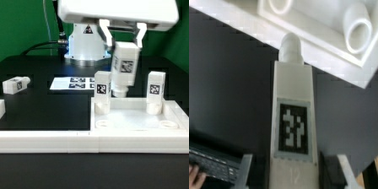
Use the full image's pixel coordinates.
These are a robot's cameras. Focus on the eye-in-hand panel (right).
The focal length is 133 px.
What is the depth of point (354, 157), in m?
0.381
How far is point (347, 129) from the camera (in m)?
0.329
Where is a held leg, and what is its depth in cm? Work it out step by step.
Pixel: (293, 101)
Opposite edges: (273, 111), (314, 111)
Size in the image = 314 - 273 = 41 px
True size ~ 2.5 cm
Distance = focal length * true size / size in the image = 133 * 2.5 / 41 = 8.1 cm
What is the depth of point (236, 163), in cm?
43.2
